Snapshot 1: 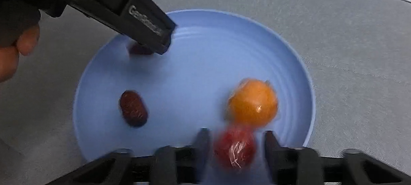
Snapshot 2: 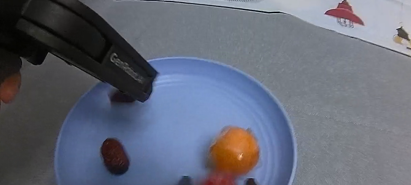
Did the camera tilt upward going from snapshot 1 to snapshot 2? yes
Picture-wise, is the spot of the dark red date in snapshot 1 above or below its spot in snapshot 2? above
